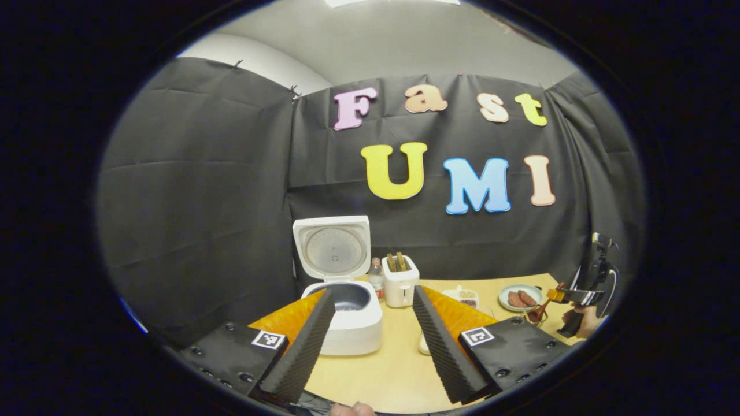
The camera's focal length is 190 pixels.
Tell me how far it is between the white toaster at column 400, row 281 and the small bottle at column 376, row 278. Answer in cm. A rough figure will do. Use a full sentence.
The real-world distance between the white toaster at column 400, row 281 and the small bottle at column 376, row 278 is approximately 11 cm.

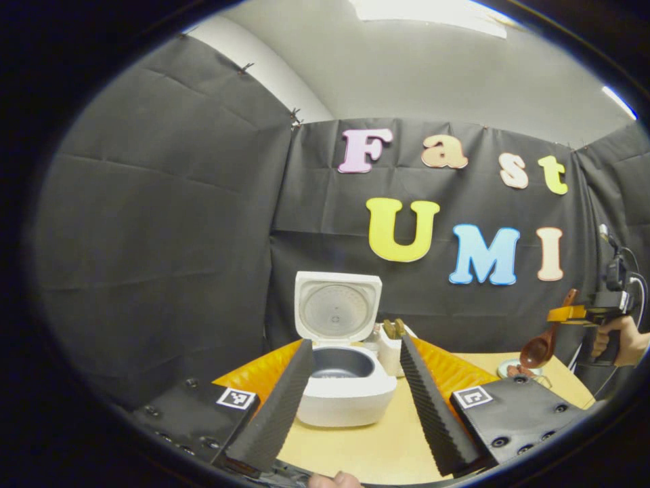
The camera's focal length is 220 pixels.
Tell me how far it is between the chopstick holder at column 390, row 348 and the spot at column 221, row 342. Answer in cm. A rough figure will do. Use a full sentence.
The real-world distance between the chopstick holder at column 390, row 348 and the spot at column 221, row 342 is approximately 74 cm.

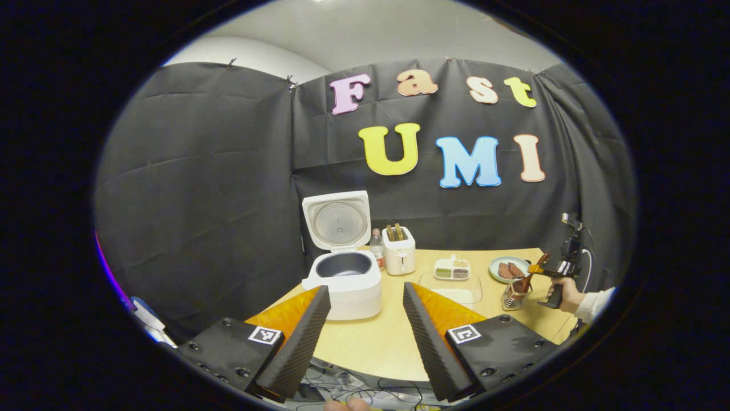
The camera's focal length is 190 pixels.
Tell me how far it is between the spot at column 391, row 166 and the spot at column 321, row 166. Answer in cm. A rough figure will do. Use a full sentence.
The real-world distance between the spot at column 391, row 166 and the spot at column 321, row 166 is approximately 46 cm.

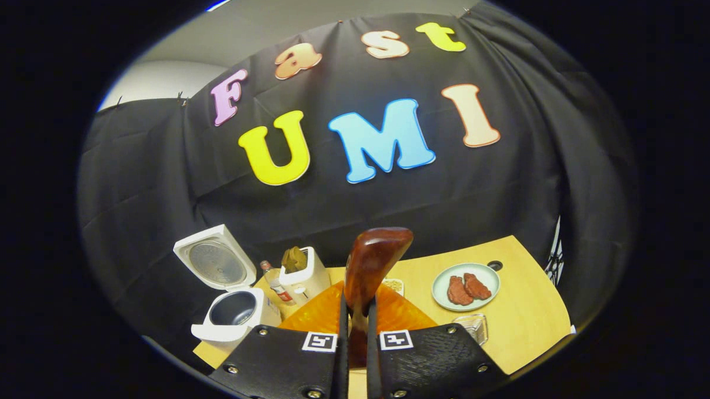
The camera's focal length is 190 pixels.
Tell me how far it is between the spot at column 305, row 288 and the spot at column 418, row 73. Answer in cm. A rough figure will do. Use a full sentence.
The real-world distance between the spot at column 305, row 288 and the spot at column 418, row 73 is approximately 95 cm.

